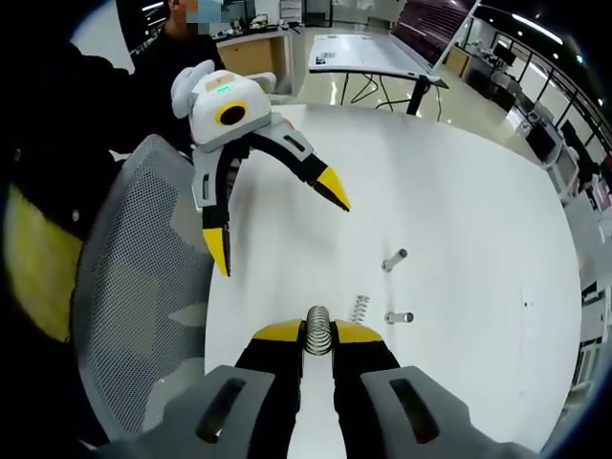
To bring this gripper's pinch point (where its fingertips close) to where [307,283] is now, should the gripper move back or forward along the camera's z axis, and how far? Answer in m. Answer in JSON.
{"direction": "forward", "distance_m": 0.134}

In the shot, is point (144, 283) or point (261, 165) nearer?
point (144, 283)

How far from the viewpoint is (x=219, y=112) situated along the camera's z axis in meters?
0.126

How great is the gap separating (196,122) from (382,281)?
27.8 cm

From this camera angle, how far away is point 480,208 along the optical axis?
1.006 feet

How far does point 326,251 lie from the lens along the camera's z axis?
0.277 metres

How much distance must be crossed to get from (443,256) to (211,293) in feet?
1.153

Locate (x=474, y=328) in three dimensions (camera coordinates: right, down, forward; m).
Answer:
(0.255, 0.151, 0.218)

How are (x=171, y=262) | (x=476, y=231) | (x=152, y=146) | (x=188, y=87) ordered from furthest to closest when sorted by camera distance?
(x=476, y=231) > (x=171, y=262) > (x=152, y=146) > (x=188, y=87)

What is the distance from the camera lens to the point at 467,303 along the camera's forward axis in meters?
0.236

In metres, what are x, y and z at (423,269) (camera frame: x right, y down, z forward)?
(0.161, 0.052, 0.263)

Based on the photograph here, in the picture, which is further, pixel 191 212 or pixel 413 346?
pixel 191 212

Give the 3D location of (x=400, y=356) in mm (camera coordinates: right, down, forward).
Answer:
(115, 162, 215)

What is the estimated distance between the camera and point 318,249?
0.279 meters

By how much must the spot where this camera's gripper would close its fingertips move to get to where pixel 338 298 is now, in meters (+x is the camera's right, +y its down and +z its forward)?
(0.029, 0.023, 0.126)

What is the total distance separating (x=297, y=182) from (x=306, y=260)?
0.134 m

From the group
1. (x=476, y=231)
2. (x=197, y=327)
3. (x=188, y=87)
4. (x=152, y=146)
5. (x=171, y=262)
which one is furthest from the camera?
(x=476, y=231)

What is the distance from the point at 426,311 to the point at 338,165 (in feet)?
0.904

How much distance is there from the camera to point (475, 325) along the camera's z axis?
0.220m

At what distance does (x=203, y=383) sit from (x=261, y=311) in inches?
8.20

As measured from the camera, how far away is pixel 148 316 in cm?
18.1

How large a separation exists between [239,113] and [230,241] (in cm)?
19.4

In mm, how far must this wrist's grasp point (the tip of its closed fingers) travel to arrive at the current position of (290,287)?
137

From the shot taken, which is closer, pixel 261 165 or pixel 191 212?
pixel 191 212

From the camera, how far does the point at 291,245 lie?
0.282 metres

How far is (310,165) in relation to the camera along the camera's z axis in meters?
0.197

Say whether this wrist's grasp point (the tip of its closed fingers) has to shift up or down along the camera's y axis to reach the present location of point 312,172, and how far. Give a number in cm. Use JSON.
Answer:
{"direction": "up", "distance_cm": 12.3}
